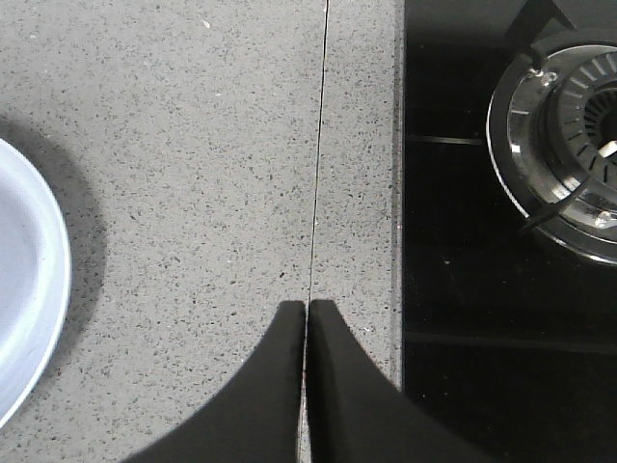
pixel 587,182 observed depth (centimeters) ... 30.2
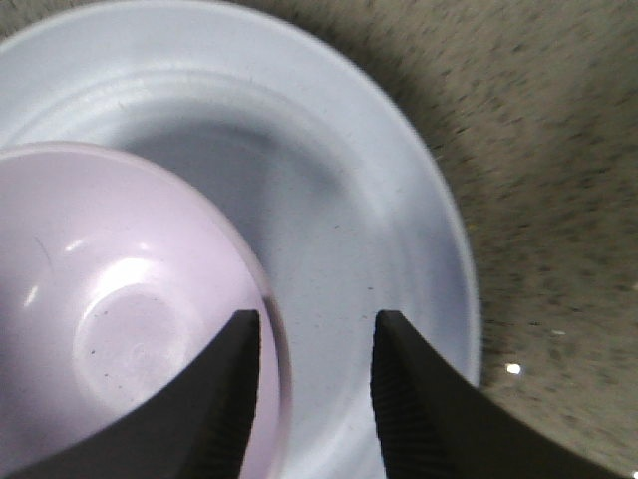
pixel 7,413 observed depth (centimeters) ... 15.8
